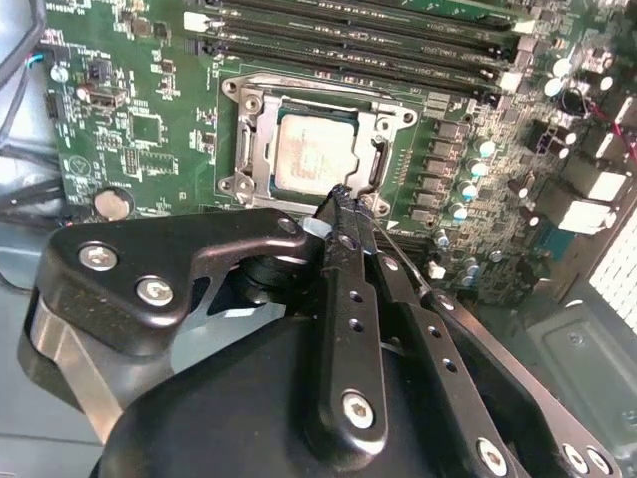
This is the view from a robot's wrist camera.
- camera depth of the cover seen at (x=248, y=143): 0.212 m
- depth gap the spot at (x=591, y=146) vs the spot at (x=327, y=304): 0.124 m
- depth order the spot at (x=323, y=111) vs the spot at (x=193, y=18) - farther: The spot at (x=323, y=111)
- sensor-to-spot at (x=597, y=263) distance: 0.217 m
